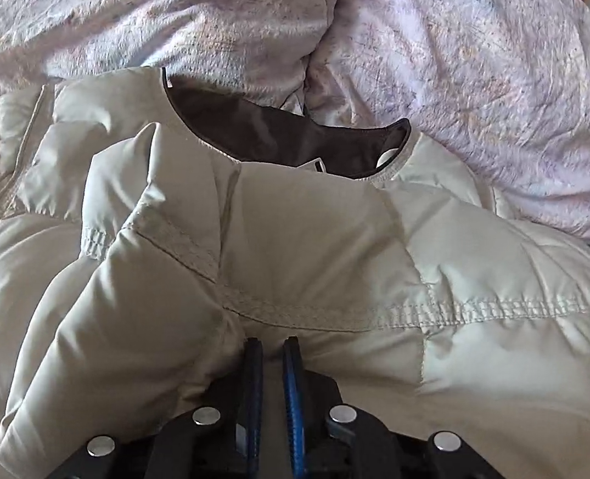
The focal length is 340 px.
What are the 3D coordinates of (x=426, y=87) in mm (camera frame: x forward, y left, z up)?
(264, -119, 137)

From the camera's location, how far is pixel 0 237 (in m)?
0.107

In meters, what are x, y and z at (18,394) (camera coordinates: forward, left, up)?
(0.063, 0.077, -0.042)

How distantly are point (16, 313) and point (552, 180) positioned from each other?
1.464 ft

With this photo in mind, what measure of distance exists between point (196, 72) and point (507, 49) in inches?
11.10

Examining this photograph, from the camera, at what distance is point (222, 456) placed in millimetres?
61

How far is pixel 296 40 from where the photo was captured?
0.246 meters

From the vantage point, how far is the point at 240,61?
23.2 cm

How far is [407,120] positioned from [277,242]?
0.659ft

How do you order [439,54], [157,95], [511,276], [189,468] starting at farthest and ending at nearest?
1. [439,54]
2. [157,95]
3. [511,276]
4. [189,468]

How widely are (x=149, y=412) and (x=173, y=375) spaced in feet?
0.043

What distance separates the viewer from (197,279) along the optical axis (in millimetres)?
93

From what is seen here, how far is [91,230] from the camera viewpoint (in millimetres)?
102

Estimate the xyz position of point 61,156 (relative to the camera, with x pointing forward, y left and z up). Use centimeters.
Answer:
(14.3, 12.1, 4.7)

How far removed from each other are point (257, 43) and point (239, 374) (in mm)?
239

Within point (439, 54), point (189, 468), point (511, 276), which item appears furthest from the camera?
point (439, 54)

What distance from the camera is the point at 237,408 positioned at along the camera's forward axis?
3.02 inches

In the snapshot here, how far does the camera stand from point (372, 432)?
66 millimetres

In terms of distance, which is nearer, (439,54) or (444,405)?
(444,405)

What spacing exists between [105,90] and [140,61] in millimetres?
70

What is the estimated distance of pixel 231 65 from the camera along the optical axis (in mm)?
231

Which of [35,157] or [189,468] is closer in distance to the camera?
[189,468]

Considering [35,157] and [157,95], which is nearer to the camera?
[35,157]
